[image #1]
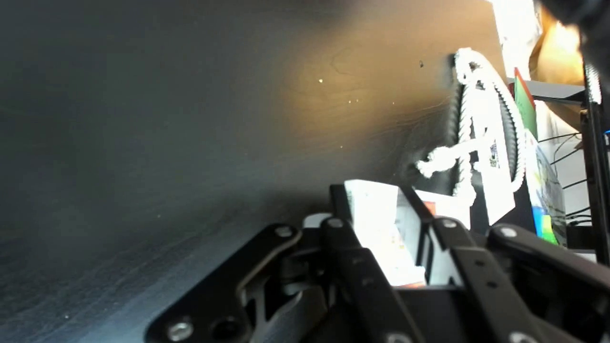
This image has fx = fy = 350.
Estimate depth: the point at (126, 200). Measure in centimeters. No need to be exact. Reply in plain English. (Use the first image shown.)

Roughly 14 cm from the viewpoint.

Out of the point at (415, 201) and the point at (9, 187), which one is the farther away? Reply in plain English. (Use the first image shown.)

The point at (415, 201), by depth.

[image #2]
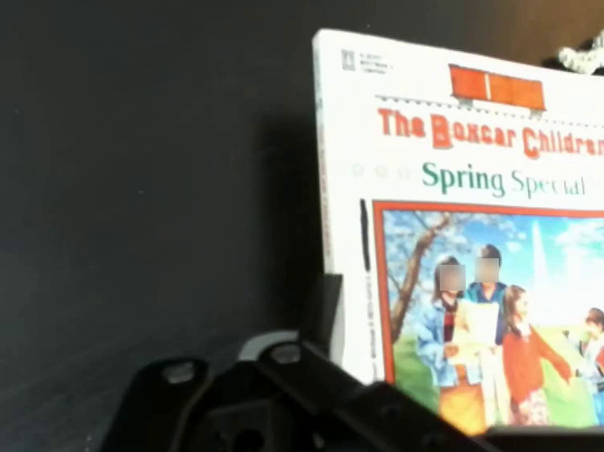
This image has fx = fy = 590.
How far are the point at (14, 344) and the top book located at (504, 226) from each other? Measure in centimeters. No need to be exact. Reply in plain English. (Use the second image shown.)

15 cm

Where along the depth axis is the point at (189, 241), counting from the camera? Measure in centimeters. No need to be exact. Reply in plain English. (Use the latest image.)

Approximately 20 cm.

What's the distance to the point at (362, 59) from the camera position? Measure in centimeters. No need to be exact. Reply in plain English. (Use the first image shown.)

27 cm or so.

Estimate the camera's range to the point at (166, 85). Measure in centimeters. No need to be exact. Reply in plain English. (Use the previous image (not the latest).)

It's about 15 cm away.

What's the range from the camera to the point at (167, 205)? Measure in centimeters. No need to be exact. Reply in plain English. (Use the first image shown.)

It's roughly 15 cm from the lens.

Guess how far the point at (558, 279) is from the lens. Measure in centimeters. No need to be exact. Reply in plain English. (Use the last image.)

Close to 20 cm.

